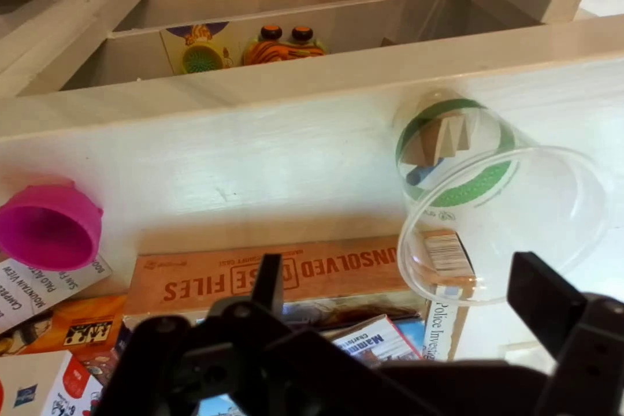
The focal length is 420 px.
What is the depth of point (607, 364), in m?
0.086
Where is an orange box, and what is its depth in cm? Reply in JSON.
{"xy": [325, 270], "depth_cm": 30.9}
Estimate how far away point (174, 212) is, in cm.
29.9
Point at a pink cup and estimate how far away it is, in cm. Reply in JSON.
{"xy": [48, 227], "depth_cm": 28.6}
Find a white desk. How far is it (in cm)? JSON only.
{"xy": [259, 179], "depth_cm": 28.8}
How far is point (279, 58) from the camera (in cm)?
57.3
